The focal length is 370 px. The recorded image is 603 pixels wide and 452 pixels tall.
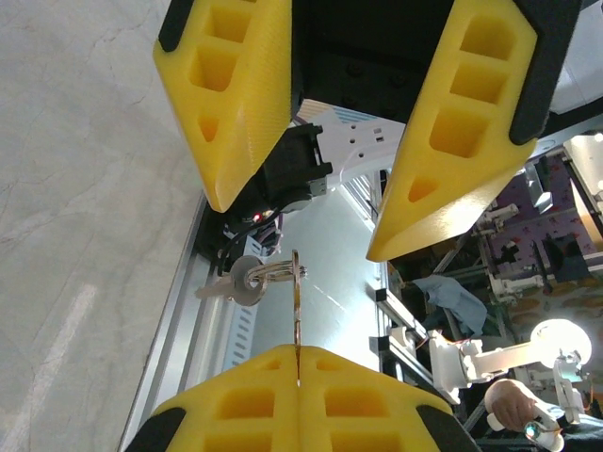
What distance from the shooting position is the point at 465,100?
0.260ft

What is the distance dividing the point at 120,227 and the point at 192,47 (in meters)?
0.303

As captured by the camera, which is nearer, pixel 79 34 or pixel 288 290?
pixel 79 34

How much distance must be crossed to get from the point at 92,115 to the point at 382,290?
69.1 centimetres

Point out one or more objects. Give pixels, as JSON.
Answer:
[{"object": "key", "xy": [297, 315]}, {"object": "small metal ring", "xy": [252, 279]}]

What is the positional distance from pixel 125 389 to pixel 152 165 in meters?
0.228

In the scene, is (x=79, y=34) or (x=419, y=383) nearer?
(x=79, y=34)

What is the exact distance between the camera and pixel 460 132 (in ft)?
0.272

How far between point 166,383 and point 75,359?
0.088 meters

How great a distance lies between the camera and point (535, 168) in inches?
25.34

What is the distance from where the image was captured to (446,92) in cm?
8.0

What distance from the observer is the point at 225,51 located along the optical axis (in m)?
0.087

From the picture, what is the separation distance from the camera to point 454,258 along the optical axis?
12.812 ft

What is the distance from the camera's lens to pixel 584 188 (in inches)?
153.28

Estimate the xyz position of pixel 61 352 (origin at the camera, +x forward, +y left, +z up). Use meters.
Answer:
(0.278, 0.178, -0.095)

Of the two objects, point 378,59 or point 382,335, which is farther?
point 382,335

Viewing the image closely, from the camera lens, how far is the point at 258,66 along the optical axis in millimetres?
88

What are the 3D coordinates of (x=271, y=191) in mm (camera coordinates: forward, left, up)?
(413, 27, 40)
